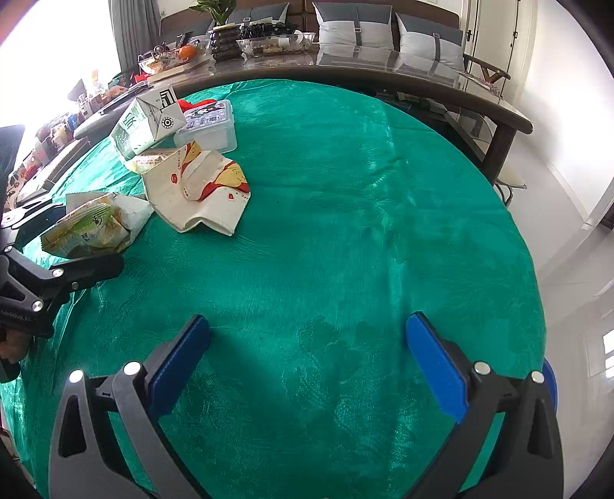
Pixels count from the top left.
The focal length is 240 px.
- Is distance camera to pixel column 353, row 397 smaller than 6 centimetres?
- no
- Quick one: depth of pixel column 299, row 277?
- around 12.5 centimetres
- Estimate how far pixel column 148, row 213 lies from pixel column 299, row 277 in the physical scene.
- around 12.6 centimetres
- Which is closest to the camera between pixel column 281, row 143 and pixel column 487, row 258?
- pixel column 487, row 258
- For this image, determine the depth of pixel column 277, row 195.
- around 16.3 centimetres
